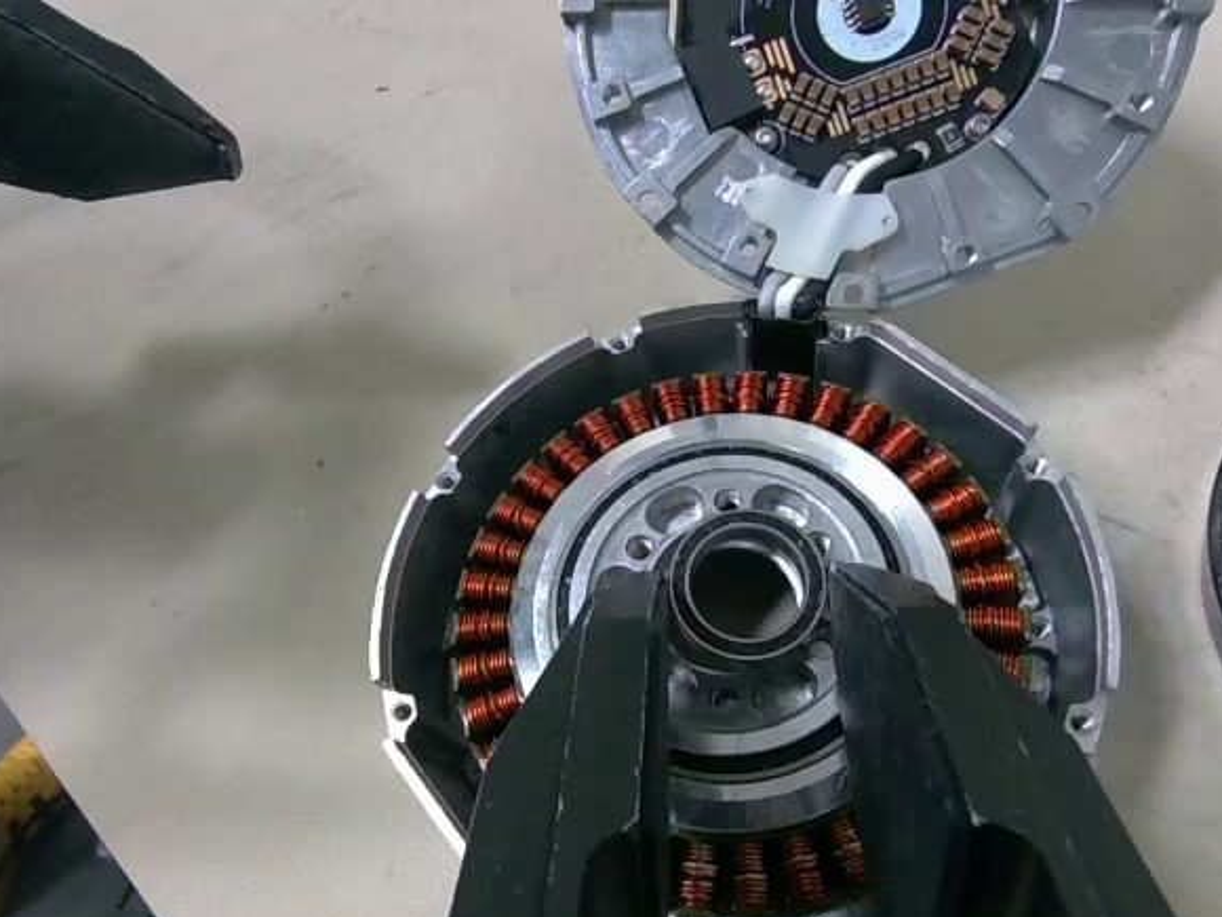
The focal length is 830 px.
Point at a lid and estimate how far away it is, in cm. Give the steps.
Pixel: (730, 110)
Edge pixels: (601, 158), (1138, 158)
Apparent span = 1138 − 601 = 537 px
Real span ≈ 8.0 cm
Distance from the camera = focal length × real span / apparent span = 830 × 8.0 / 537 = 12.4 cm
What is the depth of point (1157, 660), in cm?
12.5
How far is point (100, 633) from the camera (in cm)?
15.7
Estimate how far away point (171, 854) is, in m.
0.135
